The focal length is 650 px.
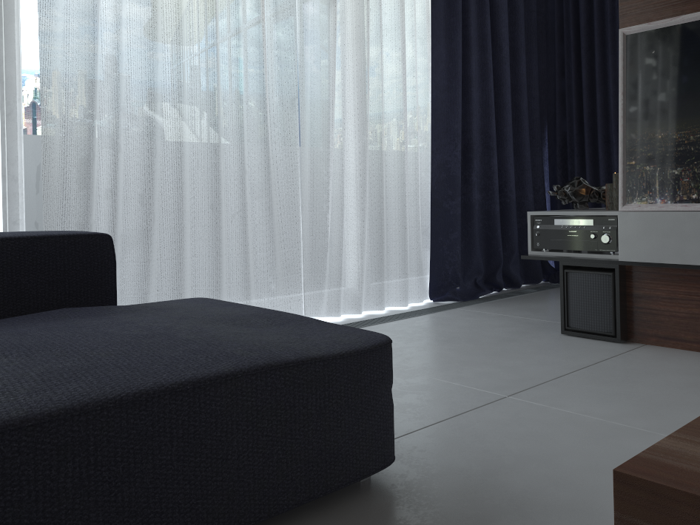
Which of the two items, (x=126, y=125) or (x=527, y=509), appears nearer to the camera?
(x=527, y=509)

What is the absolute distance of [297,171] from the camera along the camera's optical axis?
2.93m

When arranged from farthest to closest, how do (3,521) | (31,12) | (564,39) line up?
(564,39)
(31,12)
(3,521)

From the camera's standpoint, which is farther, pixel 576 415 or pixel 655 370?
pixel 655 370

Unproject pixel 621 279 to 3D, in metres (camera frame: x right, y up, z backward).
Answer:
(1.04, -0.06, -2.53)

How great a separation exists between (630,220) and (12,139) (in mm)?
2258

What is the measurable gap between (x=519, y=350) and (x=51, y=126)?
185cm

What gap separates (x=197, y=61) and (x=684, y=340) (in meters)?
2.14

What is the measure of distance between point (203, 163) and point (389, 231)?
1.14m

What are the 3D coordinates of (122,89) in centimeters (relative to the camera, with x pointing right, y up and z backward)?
(-85, 64, -239)

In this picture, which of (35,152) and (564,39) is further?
(564,39)

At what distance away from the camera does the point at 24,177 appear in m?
2.31

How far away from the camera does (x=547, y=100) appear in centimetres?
426

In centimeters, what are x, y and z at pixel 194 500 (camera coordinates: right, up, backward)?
(-24, -36, -105)

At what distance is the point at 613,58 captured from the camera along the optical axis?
3.90 m

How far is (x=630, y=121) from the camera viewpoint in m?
2.44

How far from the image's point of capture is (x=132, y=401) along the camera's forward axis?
3.17 ft

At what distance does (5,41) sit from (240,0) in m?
0.96

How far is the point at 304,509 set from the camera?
4.13 ft

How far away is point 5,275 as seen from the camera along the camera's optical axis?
63.4 inches

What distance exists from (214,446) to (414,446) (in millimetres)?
622

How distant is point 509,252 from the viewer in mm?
4016

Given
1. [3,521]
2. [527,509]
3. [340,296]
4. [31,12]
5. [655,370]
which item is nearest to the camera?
[3,521]
